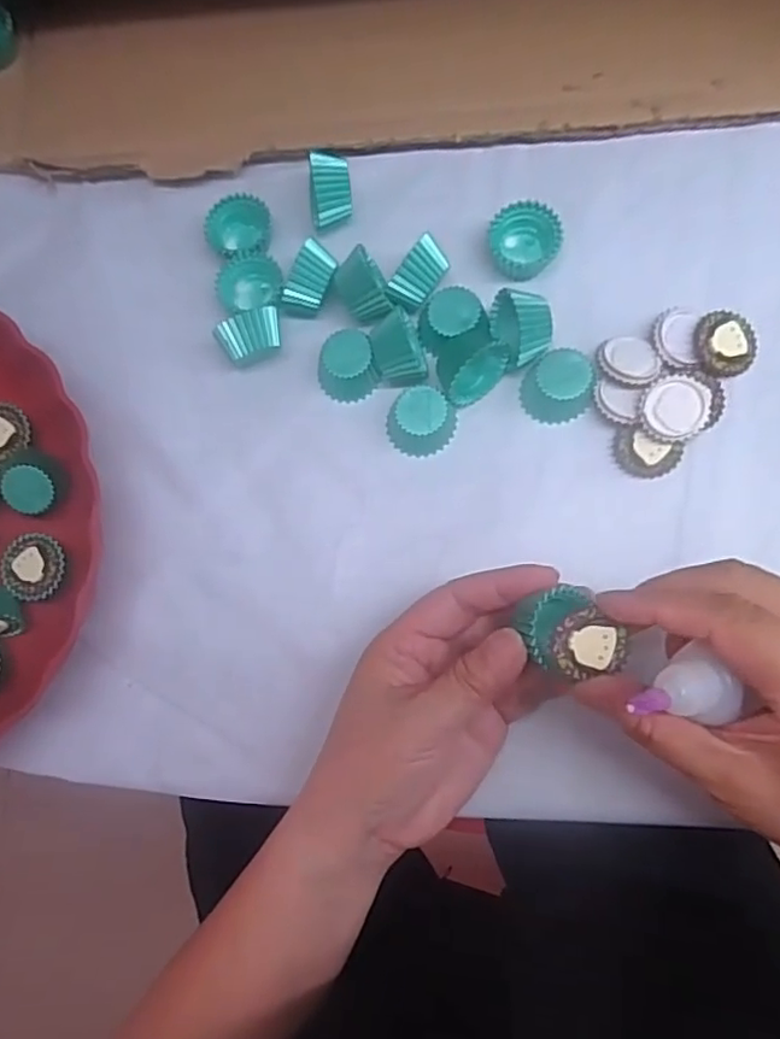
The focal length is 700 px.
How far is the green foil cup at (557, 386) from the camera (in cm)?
31.6
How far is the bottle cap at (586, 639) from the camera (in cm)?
24.7
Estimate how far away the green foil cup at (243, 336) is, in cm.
33.9
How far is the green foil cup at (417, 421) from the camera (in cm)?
32.5
